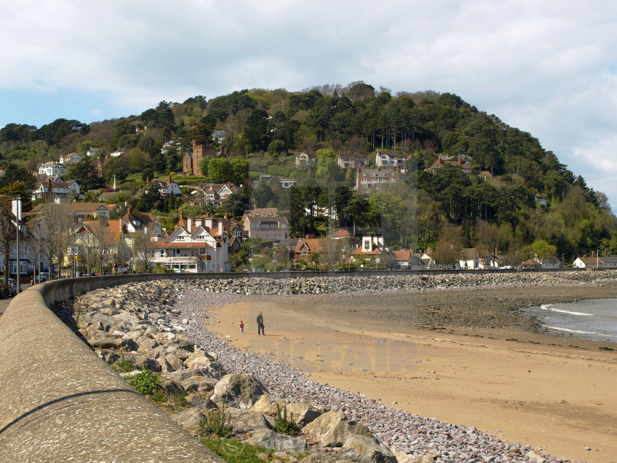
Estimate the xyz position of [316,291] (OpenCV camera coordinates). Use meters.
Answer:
(0.66, 4.58, 41.30)

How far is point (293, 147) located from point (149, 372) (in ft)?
145

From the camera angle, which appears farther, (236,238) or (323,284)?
(236,238)

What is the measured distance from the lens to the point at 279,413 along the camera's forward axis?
6.10 metres

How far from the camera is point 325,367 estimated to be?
41.7 feet

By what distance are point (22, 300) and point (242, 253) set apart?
2138 inches

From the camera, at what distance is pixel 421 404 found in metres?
9.66

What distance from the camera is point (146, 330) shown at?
489 inches

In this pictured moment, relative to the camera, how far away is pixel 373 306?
3160cm

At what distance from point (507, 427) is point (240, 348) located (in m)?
8.27

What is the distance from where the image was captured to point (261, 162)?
70.6 ft

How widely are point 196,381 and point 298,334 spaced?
11.1 m

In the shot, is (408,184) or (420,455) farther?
(408,184)

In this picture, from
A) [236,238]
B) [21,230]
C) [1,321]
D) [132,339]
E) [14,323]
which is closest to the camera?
[14,323]

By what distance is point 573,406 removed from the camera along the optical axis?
10017 millimetres

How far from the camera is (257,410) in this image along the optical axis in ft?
21.9

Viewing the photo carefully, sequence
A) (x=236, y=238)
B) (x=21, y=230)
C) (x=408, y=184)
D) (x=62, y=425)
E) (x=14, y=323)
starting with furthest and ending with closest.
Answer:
(x=236, y=238), (x=21, y=230), (x=408, y=184), (x=14, y=323), (x=62, y=425)

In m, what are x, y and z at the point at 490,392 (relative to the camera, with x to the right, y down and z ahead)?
(3.76, 3.32, 10.94)

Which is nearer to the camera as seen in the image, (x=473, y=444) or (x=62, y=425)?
(x=62, y=425)

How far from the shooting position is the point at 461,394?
1061 cm

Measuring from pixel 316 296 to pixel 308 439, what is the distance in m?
33.0

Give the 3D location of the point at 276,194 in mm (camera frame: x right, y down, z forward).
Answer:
(-1142, -1361, 19685)

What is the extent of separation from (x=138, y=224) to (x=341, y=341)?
67.6 metres
